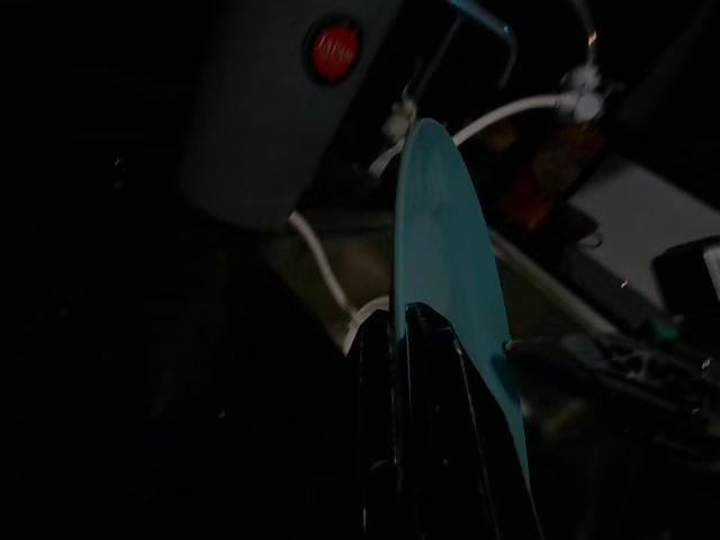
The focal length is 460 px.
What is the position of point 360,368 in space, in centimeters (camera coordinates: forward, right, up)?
(8.3, -0.1, -1.9)

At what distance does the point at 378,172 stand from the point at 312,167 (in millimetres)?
226

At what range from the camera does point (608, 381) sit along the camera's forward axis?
213 mm

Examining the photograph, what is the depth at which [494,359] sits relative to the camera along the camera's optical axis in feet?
0.763

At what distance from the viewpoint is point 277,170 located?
0.382m

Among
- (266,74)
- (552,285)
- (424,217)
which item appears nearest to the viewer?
(424,217)

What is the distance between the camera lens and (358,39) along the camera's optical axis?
331mm

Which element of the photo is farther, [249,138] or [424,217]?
[249,138]

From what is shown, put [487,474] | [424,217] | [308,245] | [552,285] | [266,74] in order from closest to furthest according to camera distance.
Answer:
[487,474] → [424,217] → [266,74] → [308,245] → [552,285]

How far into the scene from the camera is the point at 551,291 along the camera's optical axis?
75.8 cm

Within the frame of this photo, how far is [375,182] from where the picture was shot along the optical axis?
2.071 feet

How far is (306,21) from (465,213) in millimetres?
180

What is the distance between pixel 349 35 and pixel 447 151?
0.169 meters

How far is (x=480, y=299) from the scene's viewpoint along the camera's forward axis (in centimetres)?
23.4

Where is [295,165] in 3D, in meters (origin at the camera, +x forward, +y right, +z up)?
(0.389, -0.058, 0.084)

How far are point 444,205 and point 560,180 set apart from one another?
738mm

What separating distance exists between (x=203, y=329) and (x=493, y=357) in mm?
170

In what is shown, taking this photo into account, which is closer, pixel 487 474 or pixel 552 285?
pixel 487 474

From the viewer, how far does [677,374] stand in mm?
210

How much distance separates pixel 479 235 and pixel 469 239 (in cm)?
1.5

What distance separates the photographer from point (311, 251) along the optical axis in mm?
500

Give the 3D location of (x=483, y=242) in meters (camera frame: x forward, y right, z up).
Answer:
(0.253, 0.066, 0.013)
